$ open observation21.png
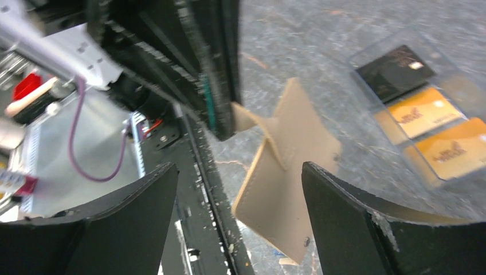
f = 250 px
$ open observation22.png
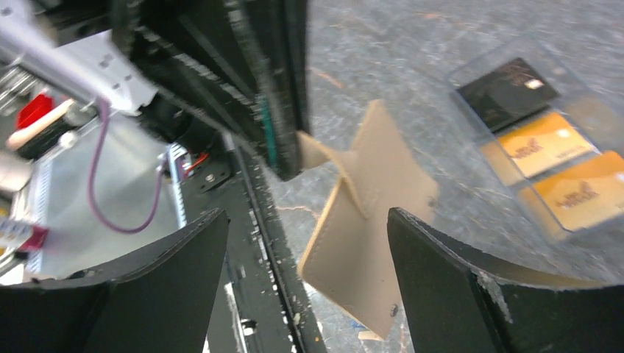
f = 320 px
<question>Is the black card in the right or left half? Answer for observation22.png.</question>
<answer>right</answer>
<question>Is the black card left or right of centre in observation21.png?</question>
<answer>right</answer>
